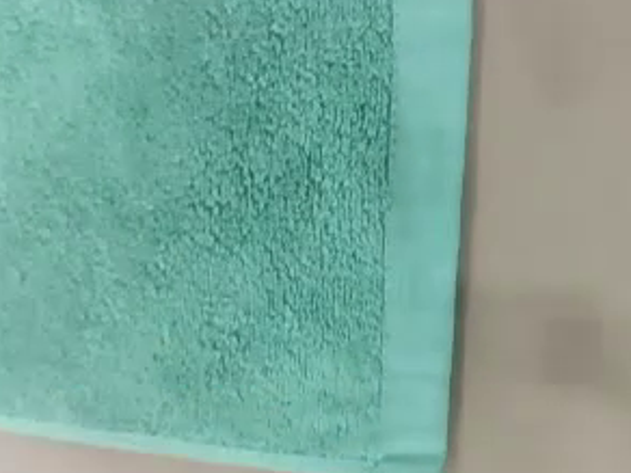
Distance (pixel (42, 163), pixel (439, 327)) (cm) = 13
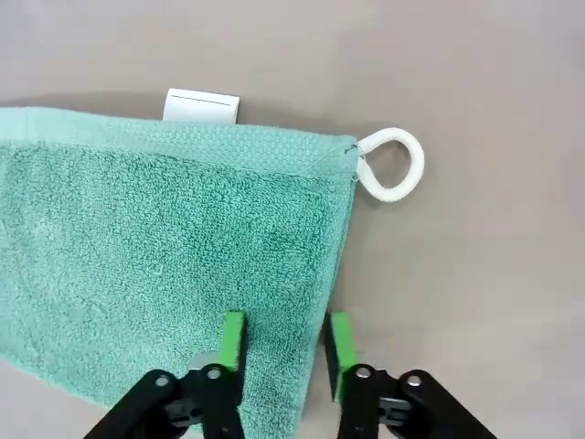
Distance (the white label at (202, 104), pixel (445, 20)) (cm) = 11
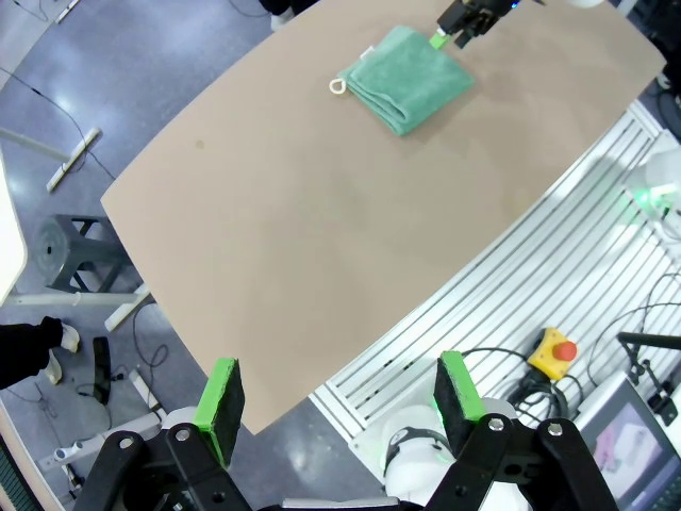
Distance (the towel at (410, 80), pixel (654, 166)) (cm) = 58
